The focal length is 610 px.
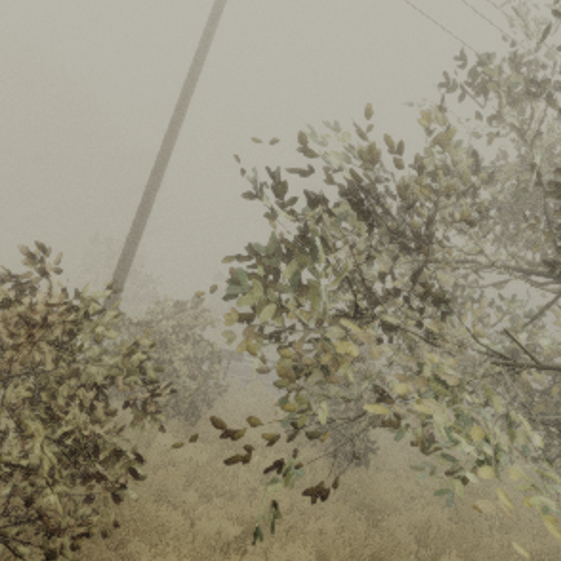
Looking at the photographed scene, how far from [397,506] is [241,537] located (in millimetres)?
3837

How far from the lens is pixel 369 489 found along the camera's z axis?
10.8 m

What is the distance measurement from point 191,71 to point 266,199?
8281 millimetres

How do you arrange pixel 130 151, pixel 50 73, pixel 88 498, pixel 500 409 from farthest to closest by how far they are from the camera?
pixel 130 151 → pixel 50 73 → pixel 88 498 → pixel 500 409

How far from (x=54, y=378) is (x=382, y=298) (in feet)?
10.9

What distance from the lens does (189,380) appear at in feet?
41.7

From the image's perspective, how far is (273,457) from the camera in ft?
39.8

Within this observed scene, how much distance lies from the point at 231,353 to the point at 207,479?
1066 cm

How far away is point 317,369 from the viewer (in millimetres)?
5874

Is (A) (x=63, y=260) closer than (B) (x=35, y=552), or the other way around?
(B) (x=35, y=552)

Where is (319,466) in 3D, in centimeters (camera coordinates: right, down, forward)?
(85, 344, 1221)

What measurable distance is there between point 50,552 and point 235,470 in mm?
5758

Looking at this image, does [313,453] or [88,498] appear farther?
[313,453]

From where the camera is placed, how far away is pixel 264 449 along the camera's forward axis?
13.4 m

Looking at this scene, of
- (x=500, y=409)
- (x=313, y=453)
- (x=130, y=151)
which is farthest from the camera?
(x=130, y=151)

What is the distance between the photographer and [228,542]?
8623 millimetres

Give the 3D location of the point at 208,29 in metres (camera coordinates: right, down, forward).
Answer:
(-1.46, -5.34, 12.75)

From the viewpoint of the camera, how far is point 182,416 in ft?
42.2

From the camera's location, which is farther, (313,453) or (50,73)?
(50,73)
